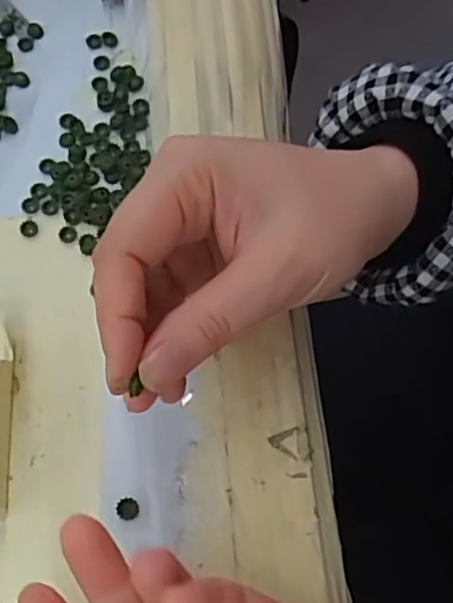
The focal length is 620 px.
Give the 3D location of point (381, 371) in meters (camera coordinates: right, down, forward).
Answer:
(0.111, 0.056, 0.457)

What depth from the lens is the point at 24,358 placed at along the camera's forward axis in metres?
0.266

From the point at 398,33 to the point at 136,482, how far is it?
5.417 ft

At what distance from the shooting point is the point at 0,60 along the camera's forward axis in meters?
0.338

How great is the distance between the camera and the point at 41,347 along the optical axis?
0.268 metres

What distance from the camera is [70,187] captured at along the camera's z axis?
0.303m

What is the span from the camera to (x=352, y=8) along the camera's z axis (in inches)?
63.01

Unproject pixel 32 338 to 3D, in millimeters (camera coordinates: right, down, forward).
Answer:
(-86, 18, 270)

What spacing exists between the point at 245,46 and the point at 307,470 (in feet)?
0.715

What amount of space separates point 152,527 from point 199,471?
2.9 cm

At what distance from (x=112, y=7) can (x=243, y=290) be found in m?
0.221

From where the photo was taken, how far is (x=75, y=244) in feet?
0.958

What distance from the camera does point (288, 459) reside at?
0.247 m

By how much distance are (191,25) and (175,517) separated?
0.246 m

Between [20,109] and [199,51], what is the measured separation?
94mm

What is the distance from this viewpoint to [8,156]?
1.034ft

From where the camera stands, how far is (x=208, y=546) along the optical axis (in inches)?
9.07

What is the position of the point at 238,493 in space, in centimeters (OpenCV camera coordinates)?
(0.5, 7.9, 24.1)
